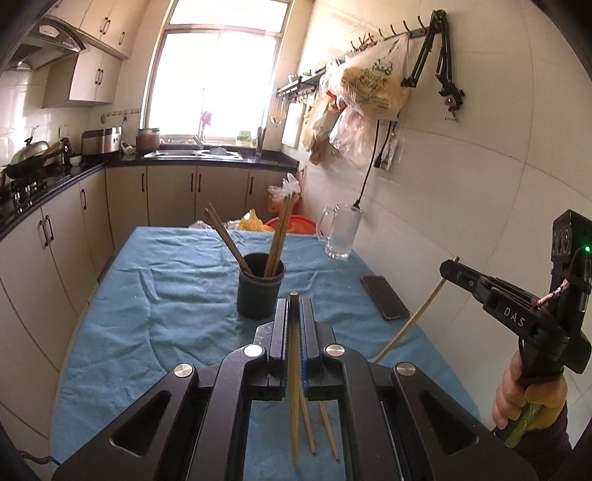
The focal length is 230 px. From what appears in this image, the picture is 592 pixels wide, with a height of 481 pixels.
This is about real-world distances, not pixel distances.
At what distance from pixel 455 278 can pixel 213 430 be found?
21.6 centimetres

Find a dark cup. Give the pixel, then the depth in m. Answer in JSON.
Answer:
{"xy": [261, 287], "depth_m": 0.368}

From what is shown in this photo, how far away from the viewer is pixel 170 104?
155.3 centimetres

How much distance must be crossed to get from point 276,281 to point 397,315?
30.9cm

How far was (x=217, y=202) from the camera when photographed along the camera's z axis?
1536mm

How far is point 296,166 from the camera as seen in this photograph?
1.585 metres

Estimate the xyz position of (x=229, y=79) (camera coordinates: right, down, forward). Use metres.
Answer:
(-0.593, -1.520, 1.598)

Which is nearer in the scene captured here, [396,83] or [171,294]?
[171,294]

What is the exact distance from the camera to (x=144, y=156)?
51.62 inches

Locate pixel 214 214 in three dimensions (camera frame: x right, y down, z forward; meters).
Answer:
(-0.113, -0.045, 0.305)

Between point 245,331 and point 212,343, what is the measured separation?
65 millimetres

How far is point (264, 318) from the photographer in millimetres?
412

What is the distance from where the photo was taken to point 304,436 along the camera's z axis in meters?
0.223

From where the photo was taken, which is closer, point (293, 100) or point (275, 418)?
point (275, 418)

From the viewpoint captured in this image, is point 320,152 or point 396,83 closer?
point 396,83

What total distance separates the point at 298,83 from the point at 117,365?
1638 mm

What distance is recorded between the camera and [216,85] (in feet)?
5.232

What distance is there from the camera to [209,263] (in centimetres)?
52.4
